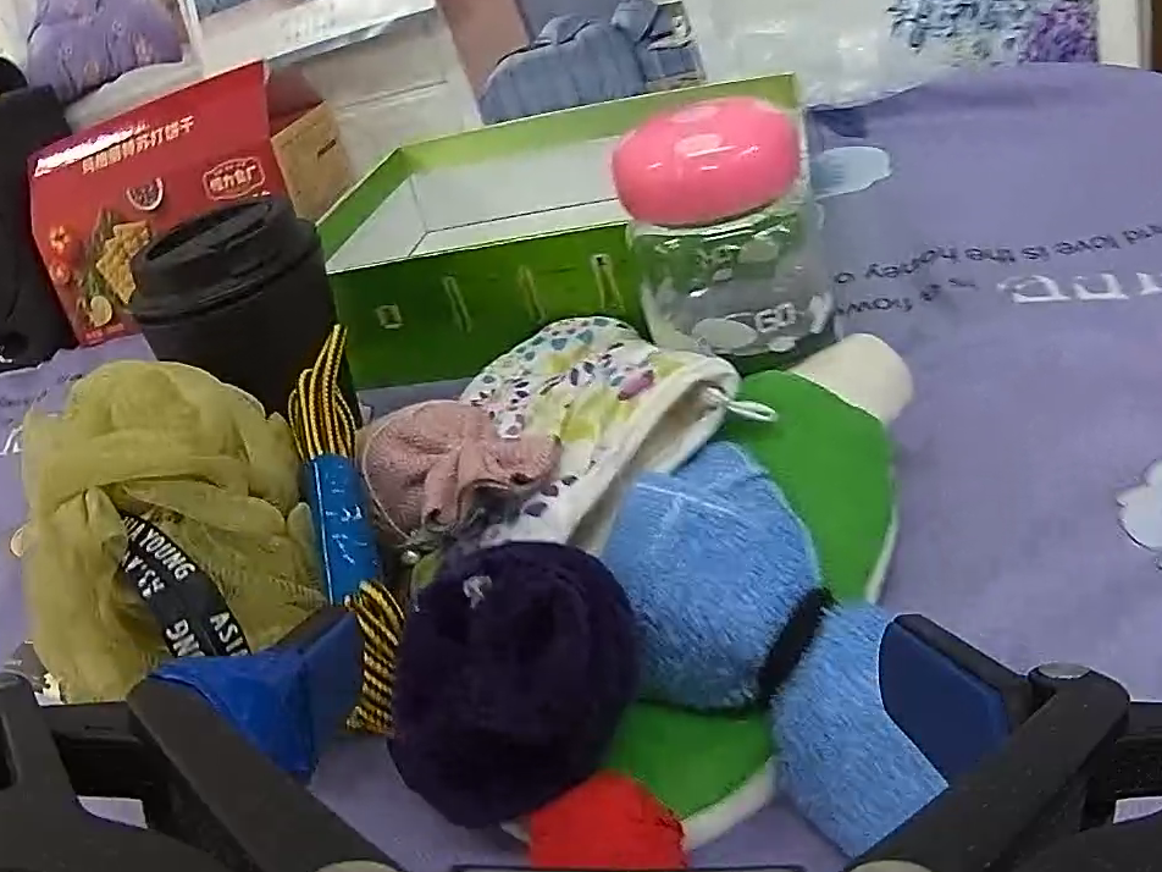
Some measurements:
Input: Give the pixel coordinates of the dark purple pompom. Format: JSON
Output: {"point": [512, 680]}
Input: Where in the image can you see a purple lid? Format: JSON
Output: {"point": null}
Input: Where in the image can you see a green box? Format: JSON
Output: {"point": [493, 308]}
